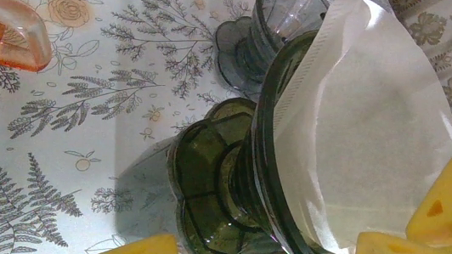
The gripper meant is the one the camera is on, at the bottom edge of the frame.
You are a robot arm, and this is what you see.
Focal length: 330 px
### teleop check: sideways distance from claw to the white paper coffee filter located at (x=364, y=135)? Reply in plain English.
Roughly 49 mm right for the white paper coffee filter located at (x=364, y=135).

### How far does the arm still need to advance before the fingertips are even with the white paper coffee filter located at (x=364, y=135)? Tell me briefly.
75 mm forward.

